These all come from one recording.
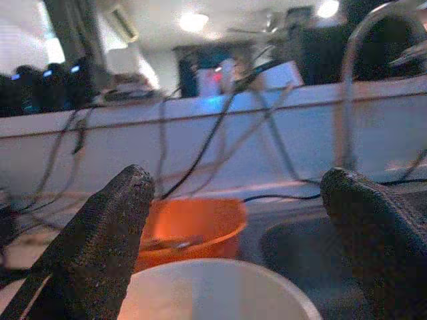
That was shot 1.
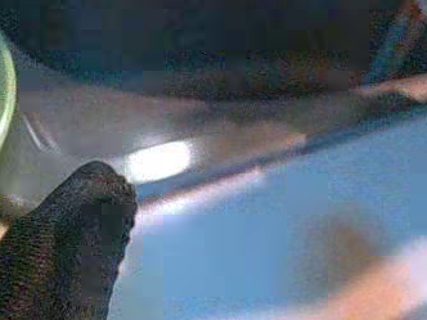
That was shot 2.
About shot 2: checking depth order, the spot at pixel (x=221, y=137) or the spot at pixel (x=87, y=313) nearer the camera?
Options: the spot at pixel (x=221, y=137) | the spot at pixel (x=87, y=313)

the spot at pixel (x=87, y=313)

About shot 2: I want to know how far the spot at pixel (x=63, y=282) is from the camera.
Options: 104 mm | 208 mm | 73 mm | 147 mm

73 mm

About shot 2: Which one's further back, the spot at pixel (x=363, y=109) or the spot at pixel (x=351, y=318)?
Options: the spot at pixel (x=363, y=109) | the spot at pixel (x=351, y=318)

the spot at pixel (x=363, y=109)

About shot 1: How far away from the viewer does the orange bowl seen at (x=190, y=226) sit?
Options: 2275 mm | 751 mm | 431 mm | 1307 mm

431 mm

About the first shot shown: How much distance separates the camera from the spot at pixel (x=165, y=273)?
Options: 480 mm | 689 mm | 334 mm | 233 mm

233 mm

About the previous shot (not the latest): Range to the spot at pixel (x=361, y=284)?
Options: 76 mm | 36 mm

76 mm

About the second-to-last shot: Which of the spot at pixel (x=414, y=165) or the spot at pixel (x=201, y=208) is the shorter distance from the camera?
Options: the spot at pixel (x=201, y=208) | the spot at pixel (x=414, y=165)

the spot at pixel (x=201, y=208)

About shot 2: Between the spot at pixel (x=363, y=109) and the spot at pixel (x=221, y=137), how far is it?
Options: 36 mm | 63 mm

63 mm

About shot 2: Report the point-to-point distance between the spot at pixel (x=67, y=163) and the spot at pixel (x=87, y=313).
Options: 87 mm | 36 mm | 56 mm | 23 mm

87 mm

